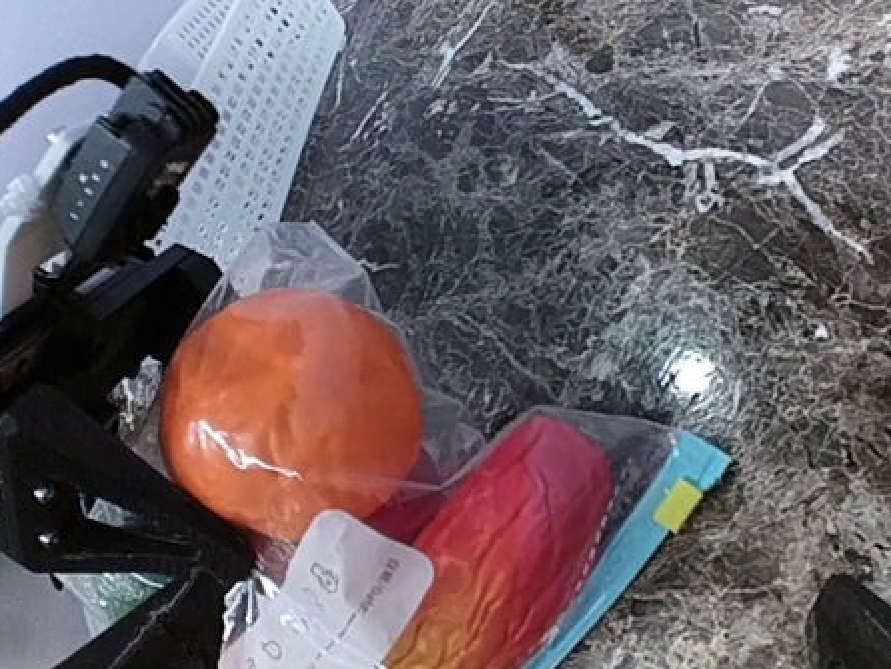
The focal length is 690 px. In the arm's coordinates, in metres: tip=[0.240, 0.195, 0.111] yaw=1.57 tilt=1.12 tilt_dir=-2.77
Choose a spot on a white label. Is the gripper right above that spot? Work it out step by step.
White label: at (325, 601)
Where the gripper would land: (752, 619)
Error right in the picture ≈ -0.081 m
Error up in the picture ≈ 0.006 m
Picture right, in the arm's axes = (cos(yaw), sin(yaw)) = (cos(1.57), sin(1.57)) = (0.001, 1.000)
Picture up, in the arm's axes = (-sin(yaw), cos(yaw)) = (-1.000, 0.001)
Move = error right × picture right + error up × picture up = -0.081 × (0.001, 1.000) + 0.006 × (-1.000, 0.001) = (-0.006, -0.081) m
Goal = tip + move = (0.240, 0.195) + (-0.006, -0.081) = (0.234, 0.114) m
Distance to move = √((-0.006)² + (-0.081)²) = 0.081 m
Lined up (within 0.02 m)? 0.081 ≥ 0.02, so no
